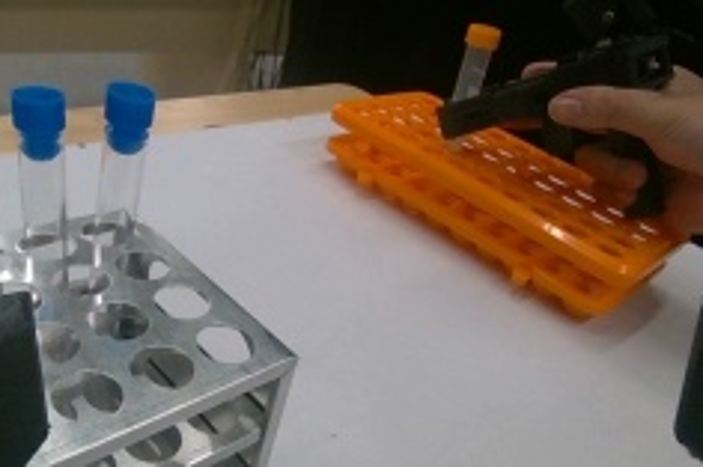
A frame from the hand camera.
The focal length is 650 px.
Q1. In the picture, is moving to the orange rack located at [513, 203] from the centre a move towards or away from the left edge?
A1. Away from.

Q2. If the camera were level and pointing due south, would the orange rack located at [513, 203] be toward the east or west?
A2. West.

